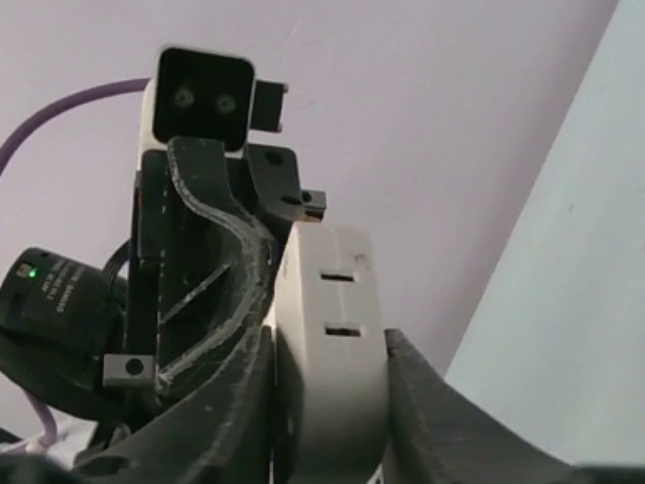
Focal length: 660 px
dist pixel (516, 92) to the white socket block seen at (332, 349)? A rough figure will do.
Best guess: 29 inches.

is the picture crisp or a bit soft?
it's a bit soft and grainy, with the dark parts at the bottom edge looking blurry.

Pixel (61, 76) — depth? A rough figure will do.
Pixel (61, 76) sits about 29 inches away.

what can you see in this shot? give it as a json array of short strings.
["white block with two slots", "dark gripper fingers", "black robot arm part", "camera-like module with two lenses", "purple cable", "black cylindrical part with a green light", "pale wall"]

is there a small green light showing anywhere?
yes, there's a small green light on the left side.

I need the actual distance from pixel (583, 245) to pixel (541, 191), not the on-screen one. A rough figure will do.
Close to 6 inches.

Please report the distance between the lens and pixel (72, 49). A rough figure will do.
The depth is 29 inches.

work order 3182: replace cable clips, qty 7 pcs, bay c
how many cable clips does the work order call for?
7 pcs

